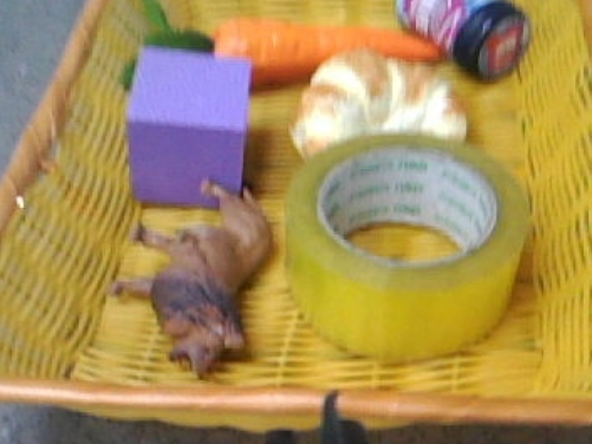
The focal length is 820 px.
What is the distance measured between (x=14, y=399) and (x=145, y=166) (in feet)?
0.542

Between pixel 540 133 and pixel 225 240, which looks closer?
pixel 225 240

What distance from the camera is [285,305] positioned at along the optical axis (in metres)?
0.398

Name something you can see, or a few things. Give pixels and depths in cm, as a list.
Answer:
- jar (463, 20): 49.8 cm
- yellow basket (5, 292): 35.9 cm
- purple block (188, 123): 41.6 cm
- croissant (378, 99): 46.0 cm
- carrot (309, 41): 51.4 cm
- tape (405, 247): 42.9 cm

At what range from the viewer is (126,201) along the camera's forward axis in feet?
1.484

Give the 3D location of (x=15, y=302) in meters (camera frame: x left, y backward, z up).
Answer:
(0.122, -0.361, -0.035)

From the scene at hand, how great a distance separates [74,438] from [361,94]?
9.17 inches

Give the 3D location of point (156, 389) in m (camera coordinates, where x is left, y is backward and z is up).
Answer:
(0.050, -0.296, -0.061)

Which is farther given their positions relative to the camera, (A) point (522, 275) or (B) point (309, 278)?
(A) point (522, 275)

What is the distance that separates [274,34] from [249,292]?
18.2 centimetres

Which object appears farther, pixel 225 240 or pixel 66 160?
pixel 66 160

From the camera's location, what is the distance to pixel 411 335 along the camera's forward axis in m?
0.357

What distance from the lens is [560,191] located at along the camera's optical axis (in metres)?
0.419

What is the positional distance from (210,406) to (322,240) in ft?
0.330

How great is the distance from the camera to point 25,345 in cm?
35.5

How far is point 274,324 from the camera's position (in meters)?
0.390

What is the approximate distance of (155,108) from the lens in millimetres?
420

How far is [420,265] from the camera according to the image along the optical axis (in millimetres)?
351
